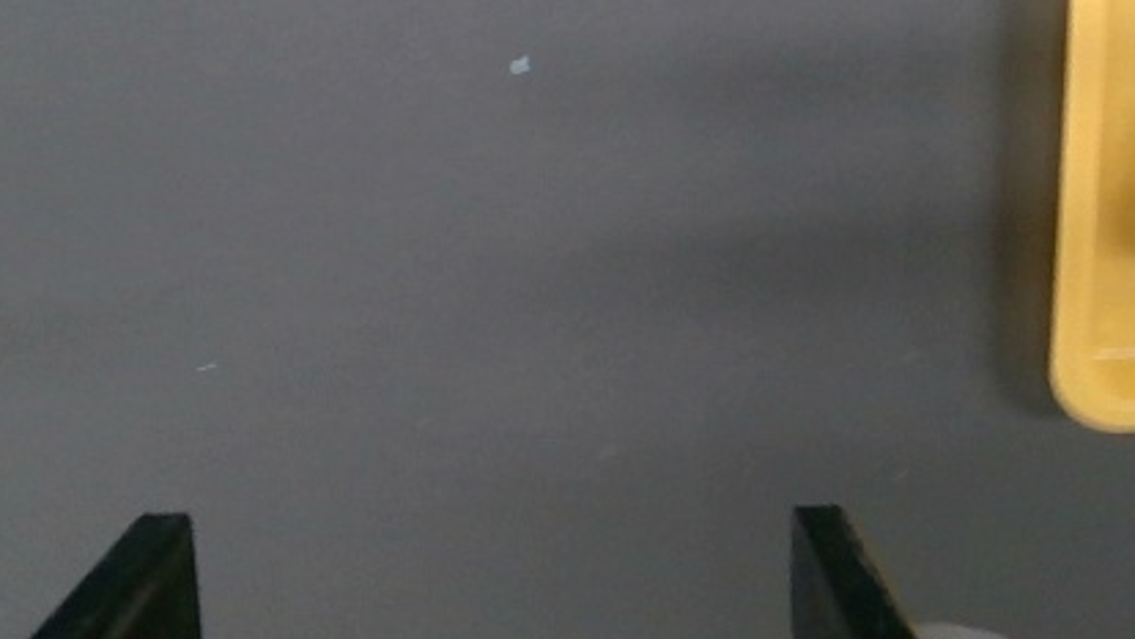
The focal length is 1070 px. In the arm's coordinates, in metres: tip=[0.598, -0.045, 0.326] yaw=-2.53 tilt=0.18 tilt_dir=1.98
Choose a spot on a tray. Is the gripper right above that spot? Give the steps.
Tray: pixel (1106, 143)
Going straight down, the gripper lands at: (567, 129)
Offset right in the picture ≈ 0.242 m
Offset up in the picture ≈ -0.008 m
Picture right, in the arm's axes = (cos(yaw), sin(yaw)) = (cos(-2.53), sin(-2.53)) = (-0.819, -0.574)
Picture up, in the arm's axes = (-sin(yaw), cos(yaw)) = (0.574, -0.819)
Move = offset right × picture right + offset up × picture up = 0.242 × (-0.819, -0.574) + (-0.008) × (0.574, -0.819) = (-0.203, -0.132) m
Target = tip + move = (0.598, -0.045) + (-0.203, -0.132) = (0.395, -0.177) m
Length of the move = √((-0.203)² + (-0.132)²) = 0.242 m
Lined up (within 0.02 m)? 0.242 ≥ 0.02, so no
